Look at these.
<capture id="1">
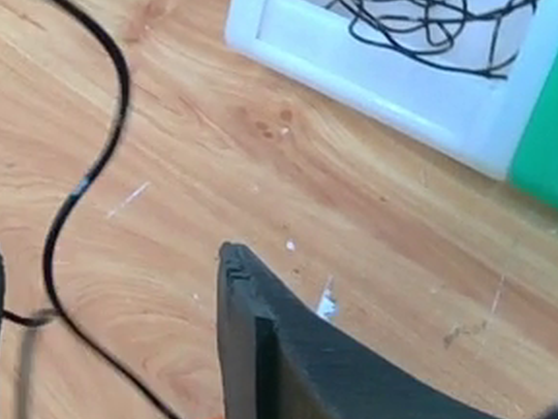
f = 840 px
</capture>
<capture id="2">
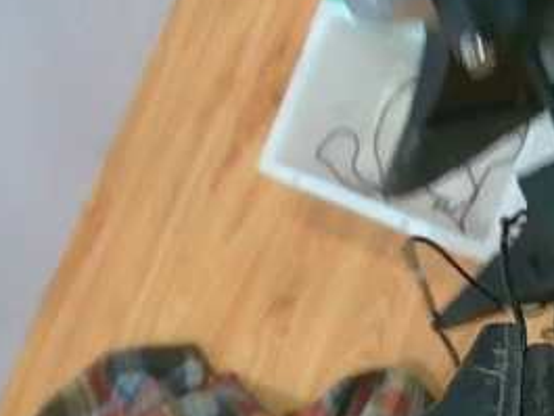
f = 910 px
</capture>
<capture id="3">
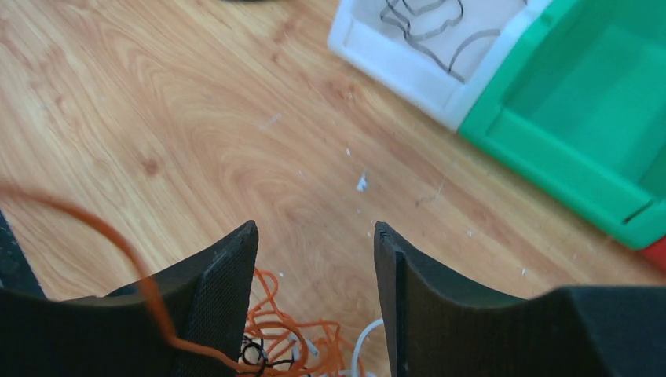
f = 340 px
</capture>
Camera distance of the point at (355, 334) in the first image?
296 millimeters.
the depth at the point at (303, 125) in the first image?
340 millimeters.
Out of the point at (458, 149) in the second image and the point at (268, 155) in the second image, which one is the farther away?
The point at (268, 155) in the second image.
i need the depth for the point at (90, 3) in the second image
774 millimeters.
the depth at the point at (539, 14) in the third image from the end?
259 millimeters.
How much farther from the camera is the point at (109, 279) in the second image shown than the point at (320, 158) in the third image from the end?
465 millimeters.
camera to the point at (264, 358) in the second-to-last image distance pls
673 millimeters.
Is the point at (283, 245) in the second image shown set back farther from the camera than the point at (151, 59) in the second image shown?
No.
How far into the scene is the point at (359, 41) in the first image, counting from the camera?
298 millimeters.
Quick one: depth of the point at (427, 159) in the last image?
250 millimeters.
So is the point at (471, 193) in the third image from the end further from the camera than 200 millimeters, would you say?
Yes.
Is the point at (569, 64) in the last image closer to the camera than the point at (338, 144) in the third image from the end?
Yes.
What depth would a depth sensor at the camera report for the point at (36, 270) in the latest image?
256 millimeters.
